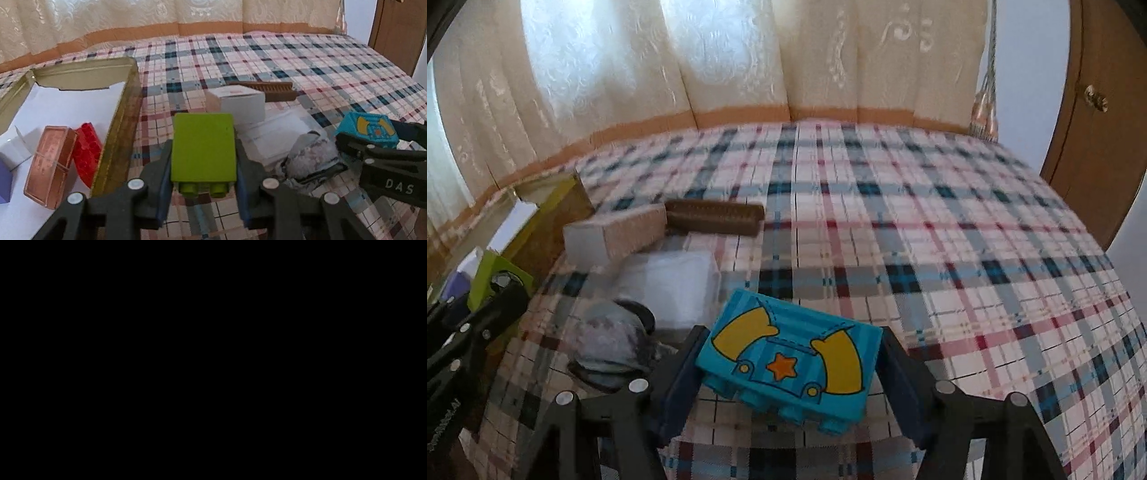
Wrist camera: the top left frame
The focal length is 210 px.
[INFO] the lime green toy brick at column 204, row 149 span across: 3.1cm.
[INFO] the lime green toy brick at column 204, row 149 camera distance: 9.7cm.
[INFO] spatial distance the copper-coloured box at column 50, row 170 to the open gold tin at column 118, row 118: 7.7cm.
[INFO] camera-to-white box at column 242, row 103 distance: 16.6cm.
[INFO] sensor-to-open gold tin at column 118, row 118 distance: 16.1cm.
